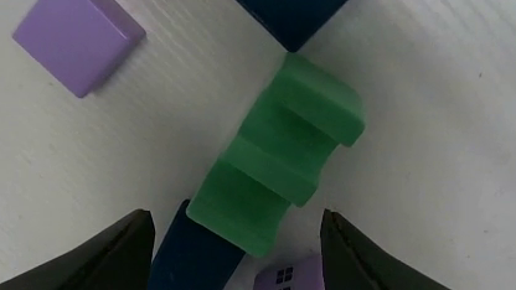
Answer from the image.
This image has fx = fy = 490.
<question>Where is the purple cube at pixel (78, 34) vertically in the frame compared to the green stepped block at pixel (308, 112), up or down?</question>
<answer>up</answer>
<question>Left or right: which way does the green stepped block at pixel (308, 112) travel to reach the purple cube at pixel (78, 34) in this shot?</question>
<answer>left</answer>
